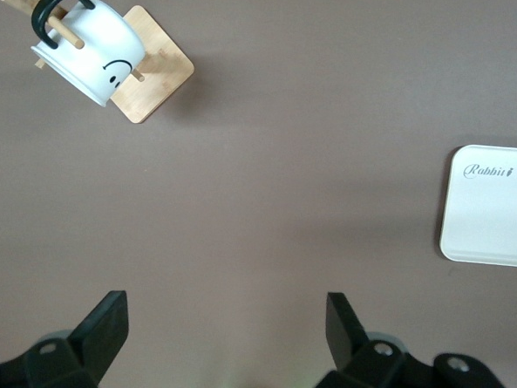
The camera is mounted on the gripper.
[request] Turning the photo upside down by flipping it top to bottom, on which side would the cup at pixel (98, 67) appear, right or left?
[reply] Left
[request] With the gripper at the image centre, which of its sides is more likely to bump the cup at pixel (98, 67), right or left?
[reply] Left
